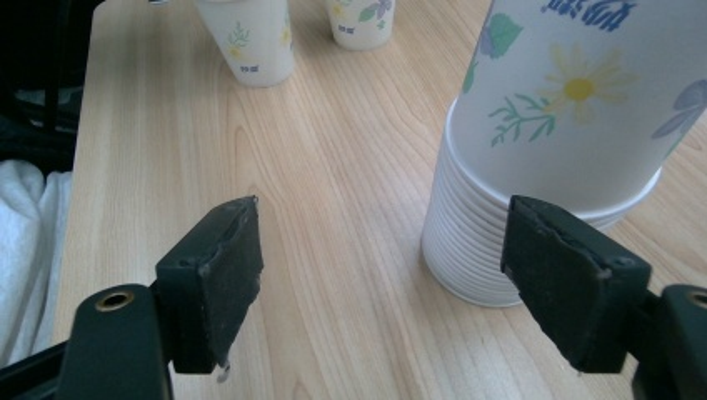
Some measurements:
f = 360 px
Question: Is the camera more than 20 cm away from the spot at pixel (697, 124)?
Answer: yes

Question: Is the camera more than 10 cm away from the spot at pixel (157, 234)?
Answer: yes

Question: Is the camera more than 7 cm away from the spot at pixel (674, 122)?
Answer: yes

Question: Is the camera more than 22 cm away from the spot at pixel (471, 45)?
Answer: yes

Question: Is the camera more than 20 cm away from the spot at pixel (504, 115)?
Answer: no

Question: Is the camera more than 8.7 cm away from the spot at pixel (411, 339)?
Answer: yes

